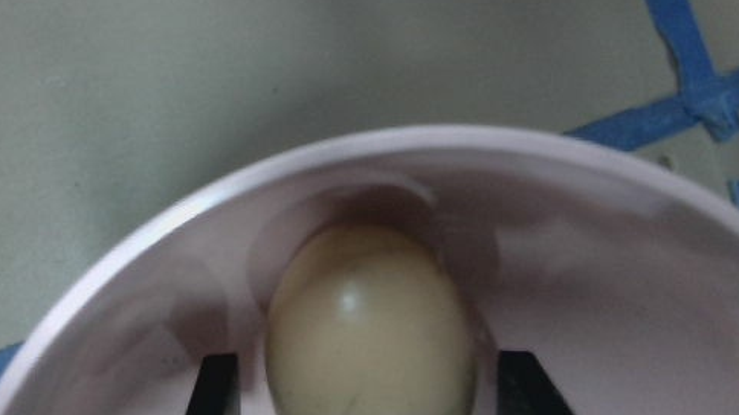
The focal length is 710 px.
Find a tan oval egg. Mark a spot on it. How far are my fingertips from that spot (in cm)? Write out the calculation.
Where the fingertips would meet: at (365, 393), depth ≈ 16.0 cm
Tan oval egg: at (370, 365), depth ≈ 13.9 cm
Forward = object depth - fingertip depth = 13.9 - 16.0 = -2.1 cm
Right of the fingertips ≈ -0.1 cm
Down from the fingertips ≈ -1.3 cm
Distance = sqrt(forward^2 + right^2 + down^2) = sqrt((-2.1)^2 + (-0.1)^2 + (-1.3)^2) = 2.5 cm
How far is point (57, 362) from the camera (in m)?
0.166
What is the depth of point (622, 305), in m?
0.163
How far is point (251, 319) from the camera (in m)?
0.168
